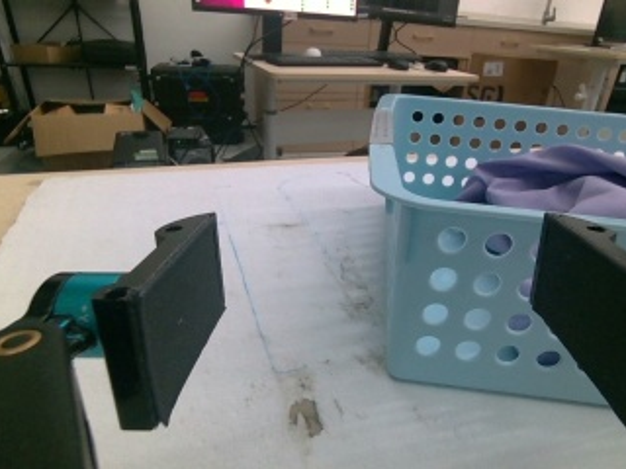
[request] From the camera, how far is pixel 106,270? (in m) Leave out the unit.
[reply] 0.245
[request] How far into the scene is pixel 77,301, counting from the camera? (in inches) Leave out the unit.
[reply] 3.0
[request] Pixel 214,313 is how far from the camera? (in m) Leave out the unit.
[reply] 0.098
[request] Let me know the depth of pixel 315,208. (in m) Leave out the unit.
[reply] 0.328
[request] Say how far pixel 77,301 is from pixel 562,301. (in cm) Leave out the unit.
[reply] 9.8
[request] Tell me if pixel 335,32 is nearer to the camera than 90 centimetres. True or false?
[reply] False
